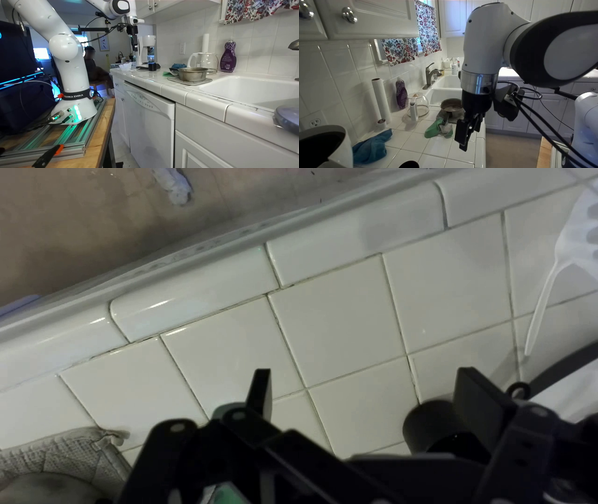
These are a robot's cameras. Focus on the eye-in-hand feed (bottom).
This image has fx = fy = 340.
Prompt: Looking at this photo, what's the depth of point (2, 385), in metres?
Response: 0.347

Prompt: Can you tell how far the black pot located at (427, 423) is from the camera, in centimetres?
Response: 35.4

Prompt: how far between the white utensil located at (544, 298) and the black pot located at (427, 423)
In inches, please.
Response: 6.9

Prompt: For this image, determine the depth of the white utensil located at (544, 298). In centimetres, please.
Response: 35.1

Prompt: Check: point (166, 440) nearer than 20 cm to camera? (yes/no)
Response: Yes.

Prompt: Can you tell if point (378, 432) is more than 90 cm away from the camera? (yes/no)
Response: No.

